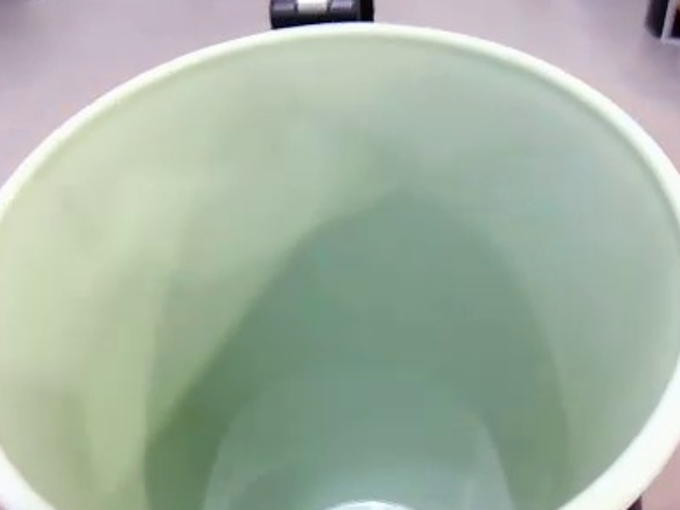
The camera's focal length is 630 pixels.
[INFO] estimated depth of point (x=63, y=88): 2.48 m
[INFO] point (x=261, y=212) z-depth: 0.13 m
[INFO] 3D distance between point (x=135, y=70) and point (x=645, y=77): 2.11 m
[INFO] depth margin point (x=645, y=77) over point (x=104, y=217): 2.22 m
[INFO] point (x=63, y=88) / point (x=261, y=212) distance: 2.72 m
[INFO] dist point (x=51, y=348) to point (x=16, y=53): 3.36 m
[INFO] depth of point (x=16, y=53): 2.86 m
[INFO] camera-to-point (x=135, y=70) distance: 2.53 m
